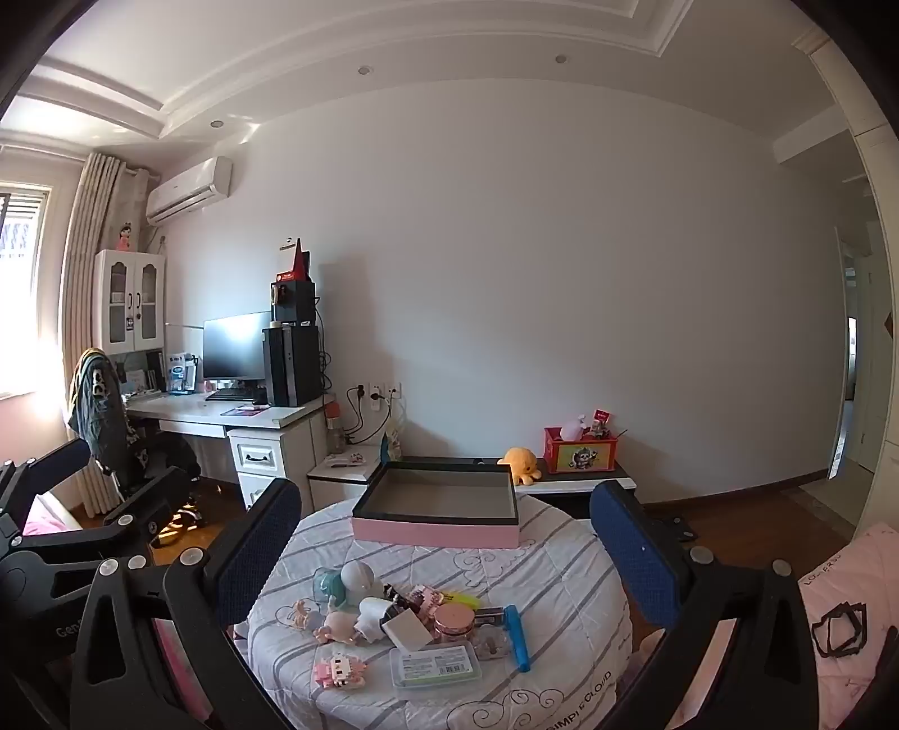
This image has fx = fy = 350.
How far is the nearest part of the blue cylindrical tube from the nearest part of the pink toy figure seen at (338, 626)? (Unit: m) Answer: ~0.176 m
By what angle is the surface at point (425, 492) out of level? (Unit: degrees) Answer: ~2°
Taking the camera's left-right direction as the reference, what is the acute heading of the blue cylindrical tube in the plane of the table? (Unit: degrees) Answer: ~87°
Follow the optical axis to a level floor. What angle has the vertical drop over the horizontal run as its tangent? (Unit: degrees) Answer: ~7°
